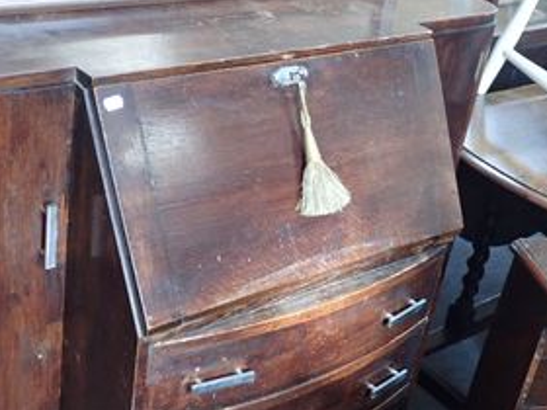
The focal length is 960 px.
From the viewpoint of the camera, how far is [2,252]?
1.13 metres

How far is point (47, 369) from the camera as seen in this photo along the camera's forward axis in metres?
1.27

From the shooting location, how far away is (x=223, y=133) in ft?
3.69

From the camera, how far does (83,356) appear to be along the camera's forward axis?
1217mm

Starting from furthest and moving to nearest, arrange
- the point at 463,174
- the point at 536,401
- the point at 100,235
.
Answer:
the point at 463,174 → the point at 536,401 → the point at 100,235

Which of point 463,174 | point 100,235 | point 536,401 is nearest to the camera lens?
point 100,235

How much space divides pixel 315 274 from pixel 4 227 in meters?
0.37

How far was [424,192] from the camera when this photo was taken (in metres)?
1.32

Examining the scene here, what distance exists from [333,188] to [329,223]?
52 millimetres

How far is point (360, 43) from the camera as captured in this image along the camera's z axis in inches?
48.4

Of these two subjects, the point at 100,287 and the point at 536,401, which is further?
the point at 536,401

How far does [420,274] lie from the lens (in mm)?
1354

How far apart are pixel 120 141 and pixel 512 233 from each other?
1003 millimetres

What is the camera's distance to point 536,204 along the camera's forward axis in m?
1.65

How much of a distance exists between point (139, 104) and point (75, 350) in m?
0.35

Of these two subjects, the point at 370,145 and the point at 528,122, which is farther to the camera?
the point at 528,122

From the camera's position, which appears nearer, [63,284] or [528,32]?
[63,284]

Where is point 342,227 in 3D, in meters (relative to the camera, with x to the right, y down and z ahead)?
(0.09, 0.03, 1.23)

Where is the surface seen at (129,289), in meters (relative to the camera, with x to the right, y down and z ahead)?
(-0.16, 0.09, 1.06)

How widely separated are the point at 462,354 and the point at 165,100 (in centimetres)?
133

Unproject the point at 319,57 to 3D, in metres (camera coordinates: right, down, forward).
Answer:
(0.06, -0.18, 1.20)

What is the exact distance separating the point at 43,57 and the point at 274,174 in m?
0.29

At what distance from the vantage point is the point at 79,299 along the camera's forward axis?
1.19 m
